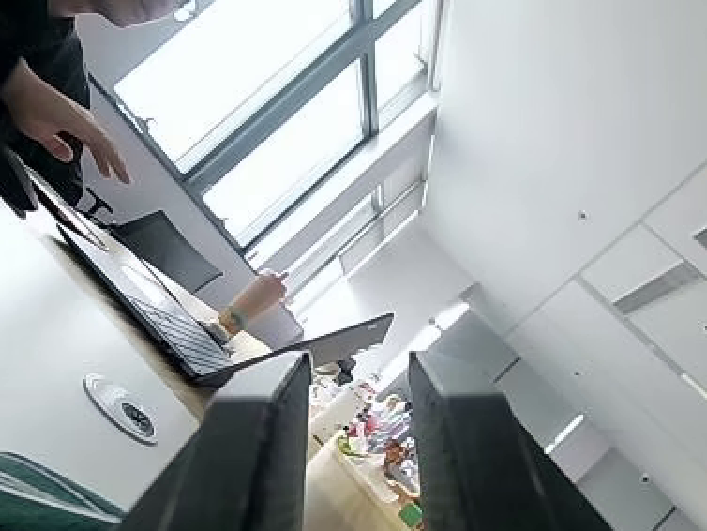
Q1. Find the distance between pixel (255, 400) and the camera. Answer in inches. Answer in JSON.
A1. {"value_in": 3.0}

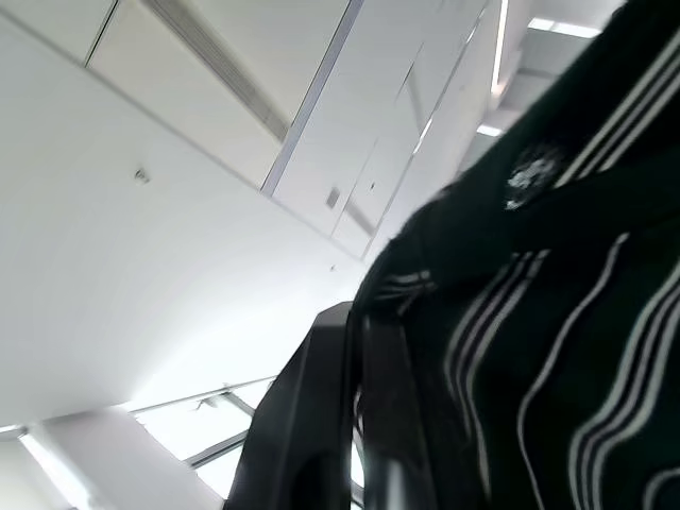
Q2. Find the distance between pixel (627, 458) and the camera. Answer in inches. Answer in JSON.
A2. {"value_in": 2.4}

